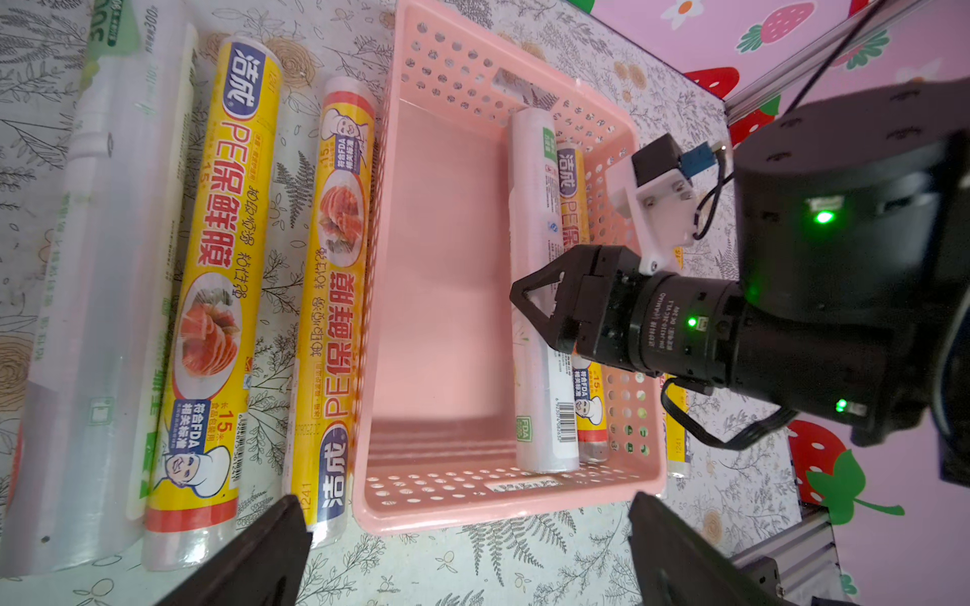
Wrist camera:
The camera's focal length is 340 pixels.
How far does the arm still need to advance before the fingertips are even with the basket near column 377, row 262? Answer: 13.0 centimetres
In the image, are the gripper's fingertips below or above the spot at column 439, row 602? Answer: above
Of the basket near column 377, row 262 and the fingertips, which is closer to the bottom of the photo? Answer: the fingertips
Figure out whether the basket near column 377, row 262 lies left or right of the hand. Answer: left
